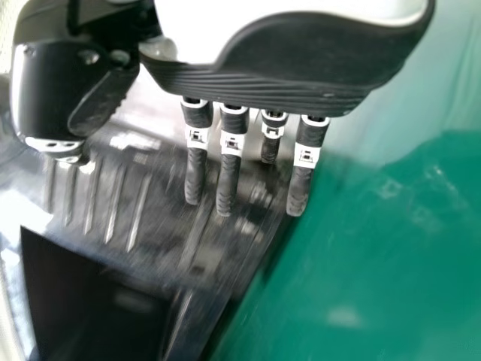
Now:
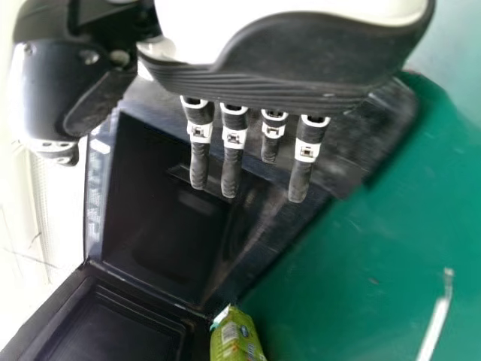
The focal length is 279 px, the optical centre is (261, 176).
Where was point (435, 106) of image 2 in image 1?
[312, 188]
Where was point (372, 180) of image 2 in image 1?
[266, 275]
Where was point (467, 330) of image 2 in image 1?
out of view
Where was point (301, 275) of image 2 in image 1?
out of view
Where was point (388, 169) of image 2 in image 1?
[277, 262]
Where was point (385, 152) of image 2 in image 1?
[266, 246]
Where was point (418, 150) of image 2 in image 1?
[299, 240]
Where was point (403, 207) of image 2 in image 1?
[287, 307]
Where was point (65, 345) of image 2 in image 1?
out of view
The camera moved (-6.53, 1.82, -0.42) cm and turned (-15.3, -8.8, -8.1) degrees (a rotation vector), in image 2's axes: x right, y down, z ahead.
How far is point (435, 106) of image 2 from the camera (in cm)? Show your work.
In image 1: (312, 188)
Lens distortion: too large to triangulate
Depth by eye ≈ 18.6 cm
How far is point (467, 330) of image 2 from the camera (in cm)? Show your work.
In image 1: out of view, so can't triangulate
Depth by eye ≈ 9.7 cm
